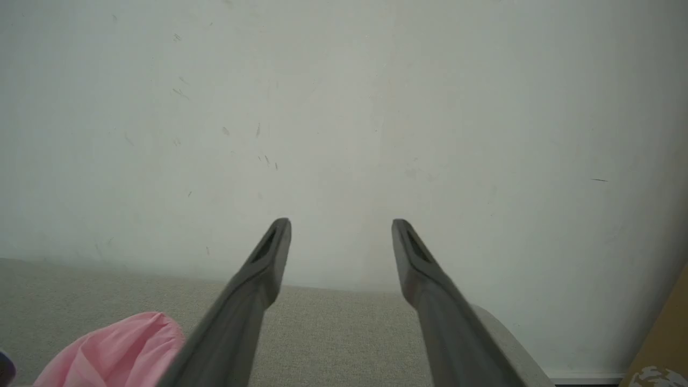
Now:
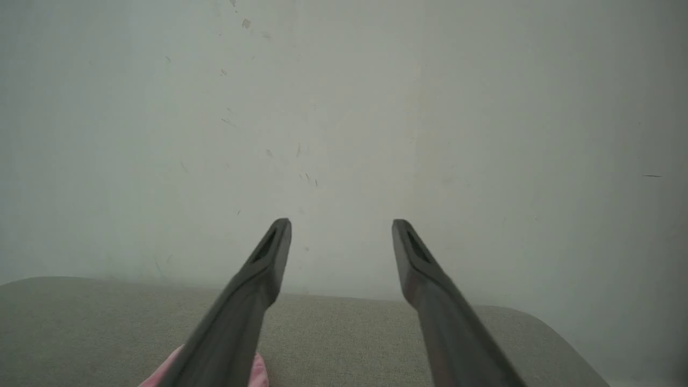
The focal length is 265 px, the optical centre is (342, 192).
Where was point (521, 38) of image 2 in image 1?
[491, 34]
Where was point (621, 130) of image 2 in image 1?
[576, 134]
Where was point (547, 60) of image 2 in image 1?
[514, 59]
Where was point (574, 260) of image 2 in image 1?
[523, 256]
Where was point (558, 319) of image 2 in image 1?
[505, 310]
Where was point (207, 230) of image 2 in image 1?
[154, 212]
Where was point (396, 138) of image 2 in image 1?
[362, 125]
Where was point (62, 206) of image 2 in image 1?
out of view
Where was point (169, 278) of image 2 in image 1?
[110, 262]
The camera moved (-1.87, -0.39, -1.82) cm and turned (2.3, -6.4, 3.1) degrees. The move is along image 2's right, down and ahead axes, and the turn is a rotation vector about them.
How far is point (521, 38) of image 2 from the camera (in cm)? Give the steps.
In image 1: (491, 34)
Lens distortion: small
Without the rotation = (491, 34) rotated by (-2.3, 6.4, -3.1) degrees = (519, 29)
Disparity in y = 29 - 38 = -9 px, too small to triangulate
Depth by eye ~ 45.9 cm
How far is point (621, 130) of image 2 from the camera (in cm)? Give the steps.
In image 1: (576, 134)
Lens distortion: too large to triangulate
Depth by eye ~ 47.2 cm
